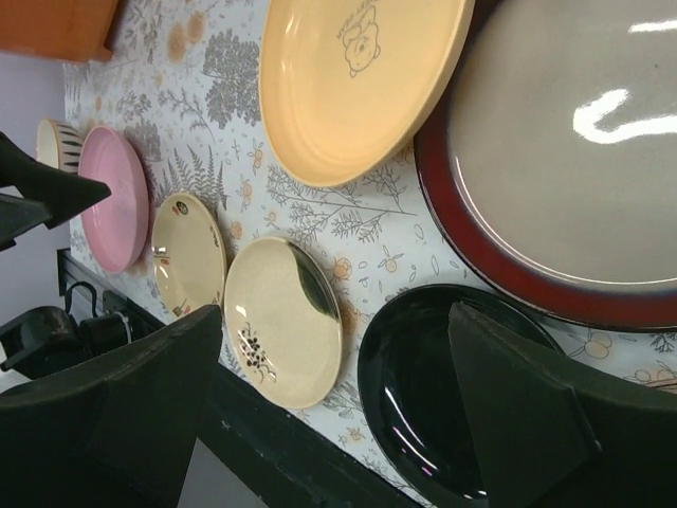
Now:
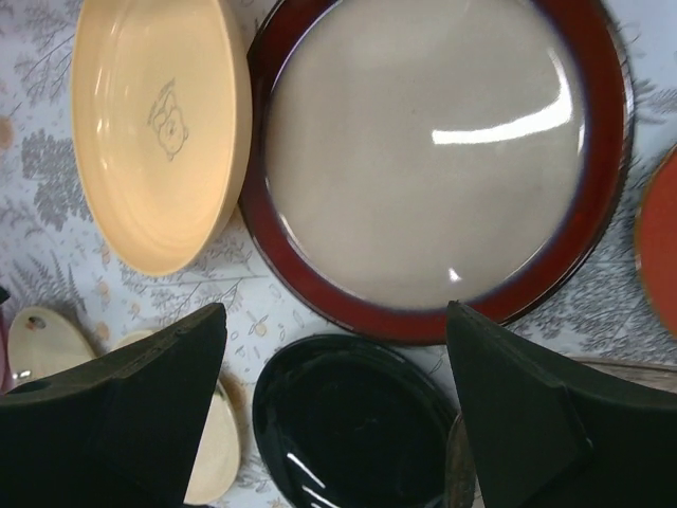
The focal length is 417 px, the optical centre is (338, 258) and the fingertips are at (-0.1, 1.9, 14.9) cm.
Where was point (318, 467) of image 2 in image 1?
[411, 411]
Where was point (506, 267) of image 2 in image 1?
out of view
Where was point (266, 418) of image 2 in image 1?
[377, 345]
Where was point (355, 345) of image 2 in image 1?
[485, 304]
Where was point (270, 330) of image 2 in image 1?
[400, 269]
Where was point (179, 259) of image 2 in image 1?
[334, 176]
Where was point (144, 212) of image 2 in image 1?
[310, 124]
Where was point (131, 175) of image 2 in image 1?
[307, 83]
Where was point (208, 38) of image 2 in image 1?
out of view
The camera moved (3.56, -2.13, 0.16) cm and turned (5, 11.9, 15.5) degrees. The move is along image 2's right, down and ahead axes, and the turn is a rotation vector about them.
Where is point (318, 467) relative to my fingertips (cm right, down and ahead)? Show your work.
Same point in image 1: (411, 411)
Lens distortion: small
Without the rotation = (411, 411) rotated by (-5, -11.9, -15.5) degrees = (369, 435)
Shift in x = 369 − 318 = 51 px
Pixels from centre = 369 − 338 = 31 px
Depth = (focal length × move right − pixels from centre × move ahead) / shift = (417 × 3.56 − 31 × 0.16) / 51 = (1484.52 − 4.96) / 51 = 1479.56 / 51 = 29.0 cm
Right of the camera = (x − centre x) × depth / focal length = (318 − 338) × 29.0 / 417 = -1.4 cm
Down from the camera = (y − centre y) × depth / focal length = (467 − 258) × 29.0 / 417 = 14.5 cm
From the fingertips = (right, down, depth) − fingertips = (-1.4, 14.5, 29.0) − (-0.1, 1.9, 14.9) = (-1.3, 12.6, 14.1) cm
Would closing now pinch that exact spot? no
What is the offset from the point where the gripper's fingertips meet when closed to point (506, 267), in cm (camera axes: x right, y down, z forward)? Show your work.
Same point in image 1: out of view, so can't triangulate
Estimated depth ≈ 20.4 cm
Right of the camera = (x − centre x) × depth / focal length = (506 − 338) × 20.4 / 417 = 8.2 cm
Down from the camera = (y − centre y) × depth / focal length = (267 − 258) × 20.4 / 417 = 0.4 cm
From the fingertips = (right, down, depth) − fingertips = (8.2, 0.4, 20.4) − (-0.1, 1.9, 14.9) = (8.3, -1.5, 5.5) cm
Would closing now pinch that exact spot? no
